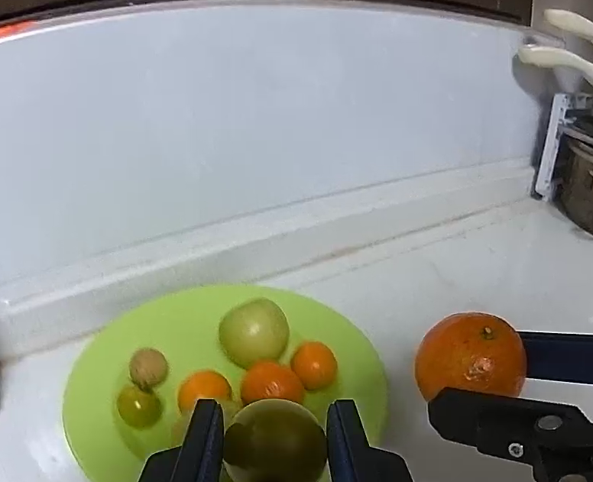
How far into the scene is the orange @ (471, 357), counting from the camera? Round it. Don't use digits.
fourteen centimetres
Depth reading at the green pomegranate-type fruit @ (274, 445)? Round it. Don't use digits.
eleven centimetres
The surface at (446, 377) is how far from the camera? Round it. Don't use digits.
fifteen centimetres
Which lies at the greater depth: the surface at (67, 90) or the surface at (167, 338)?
the surface at (167, 338)
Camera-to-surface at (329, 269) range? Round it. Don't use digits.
forty-six centimetres
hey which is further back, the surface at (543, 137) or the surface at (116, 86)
the surface at (543, 137)
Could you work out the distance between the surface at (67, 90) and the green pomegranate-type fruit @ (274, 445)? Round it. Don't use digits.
twenty-nine centimetres
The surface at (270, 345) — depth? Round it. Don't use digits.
thirty-one centimetres
